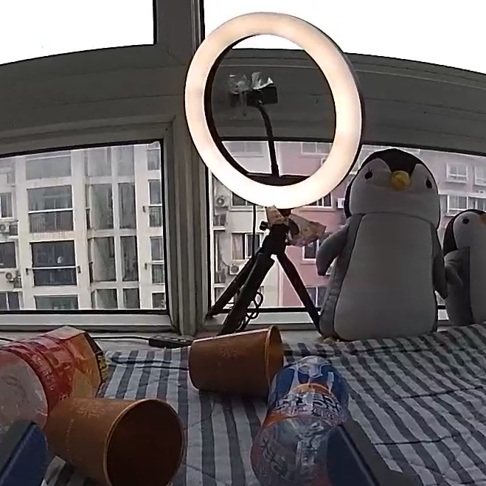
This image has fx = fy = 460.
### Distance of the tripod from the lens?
About 59.5 cm

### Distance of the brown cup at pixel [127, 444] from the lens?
About 32.7 cm

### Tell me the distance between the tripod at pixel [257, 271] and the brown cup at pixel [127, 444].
About 33.7 cm

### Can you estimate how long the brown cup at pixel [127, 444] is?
About 9.4 cm

